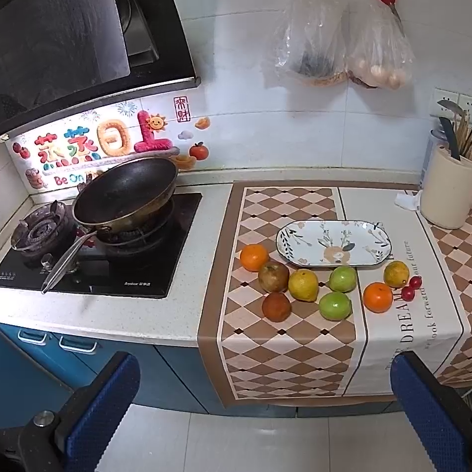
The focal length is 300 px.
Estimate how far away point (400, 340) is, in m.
0.56
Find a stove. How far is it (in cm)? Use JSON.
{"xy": [128, 264], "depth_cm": 72.9}
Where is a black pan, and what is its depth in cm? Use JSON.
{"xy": [120, 199], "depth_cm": 81.3}
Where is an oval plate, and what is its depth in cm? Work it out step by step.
Location: (307, 243)
Edges: (276, 242), (390, 242)
Size in the image = 390 - 276 = 114 px
Physical size: about 28.3 cm
Distance from the camera = focal length * physical size / size in the image = 300 * 28.3 / 114 = 74.5 cm
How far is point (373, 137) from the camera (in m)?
0.83
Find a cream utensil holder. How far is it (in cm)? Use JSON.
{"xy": [450, 183], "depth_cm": 67.1}
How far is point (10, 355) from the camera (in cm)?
76.8
